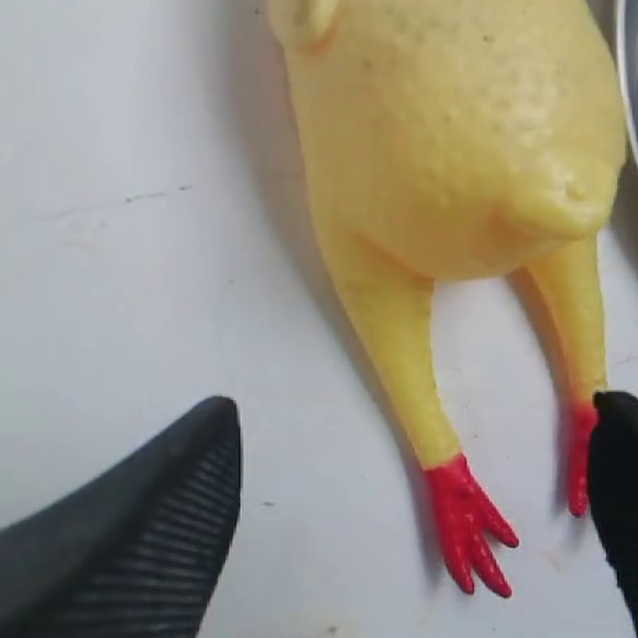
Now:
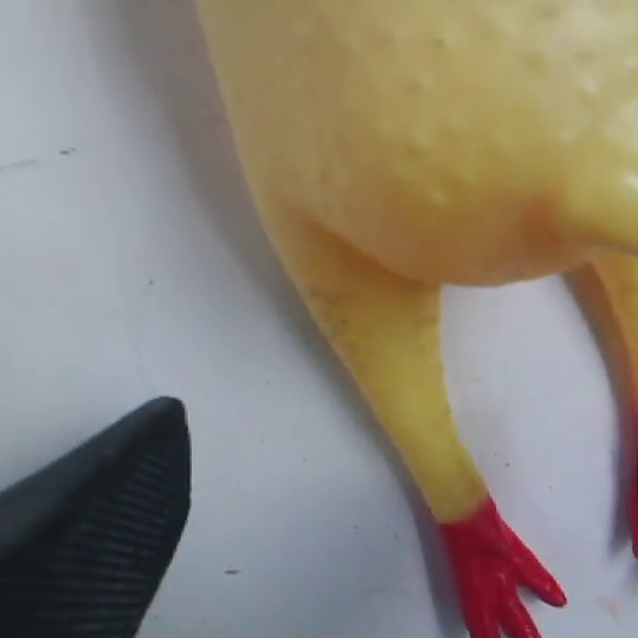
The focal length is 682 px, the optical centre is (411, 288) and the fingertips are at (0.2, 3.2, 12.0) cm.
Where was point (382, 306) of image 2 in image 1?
[395, 298]
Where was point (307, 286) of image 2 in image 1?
[344, 283]
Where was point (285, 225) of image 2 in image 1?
[335, 239]
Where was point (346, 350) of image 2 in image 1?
[366, 333]
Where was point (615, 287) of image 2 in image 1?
[553, 302]
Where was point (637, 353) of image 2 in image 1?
[570, 355]
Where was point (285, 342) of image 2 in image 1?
[320, 333]
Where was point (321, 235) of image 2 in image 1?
[362, 243]
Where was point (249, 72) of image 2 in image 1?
[326, 131]
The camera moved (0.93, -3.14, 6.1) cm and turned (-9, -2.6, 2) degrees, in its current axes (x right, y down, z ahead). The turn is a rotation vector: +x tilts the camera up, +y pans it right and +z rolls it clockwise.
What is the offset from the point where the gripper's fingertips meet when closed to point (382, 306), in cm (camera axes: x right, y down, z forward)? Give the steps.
Match in image 1: (395, 298)
Lens distortion: small
Without the rotation = (395, 298) rotated by (9, 2.6, -2) degrees = (424, 190)
Parallax in y = 190 − 306 = -116 px
Pixels from centre = 190 − 288 = -98 px
Depth = (focal length × move down − pixels from centre × move ahead) / parallax = (682 × (-3.14) − (-98) × 6.1) / (-116) = (-2141.48 − (-597.8)) / (-116) = -1543.68 / (-116) = 13.3 cm
Right of the camera = (x − centre x) × depth / focal length = (382 − 411) × 13.3 / 682 = -0.6 cm
Down from the camera = (y − centre y) × depth / focal length = (306 − 288) × 13.3 / 682 = 0.4 cm
Offset = (right, down, depth) − fingertips = (-0.6, 0.4, 13.3) − (0.2, 3.2, 12.0) = (-0.8, -2.8, 1.3) cm
Between the fingers? no
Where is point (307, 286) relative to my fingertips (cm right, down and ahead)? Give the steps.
Match in image 1: (344, 283)
Lens distortion: small
Without the rotation = (344, 283) rotated by (9, 2.6, -2) degrees = (372, 177)
Parallax in y = 177 − 286 = -109 px
Pixels from centre = 177 − 288 = -111 px
Depth = (focal length × move down − pixels from centre × move ahead) / parallax = (682 × (-3.14) − (-111) × 6.1) / (-109) = (-2141.48 − (-677.1)) / (-109) = -1464.38 / (-109) = 13.4 cm
Right of the camera = (x − centre x) × depth / focal length = (307 − 411) × 13.4 / 682 = -2.0 cm
Down from the camera = (y − centre y) × depth / focal length = (286 − 288) × 13.4 / 682 = 0.0 cm
Offset = (right, down, depth) − fingertips = (-2.0, 0.0, 13.4) − (0.2, 3.2, 12.0) = (-2.2, -3.2, 1.4) cm
Between the fingers? no
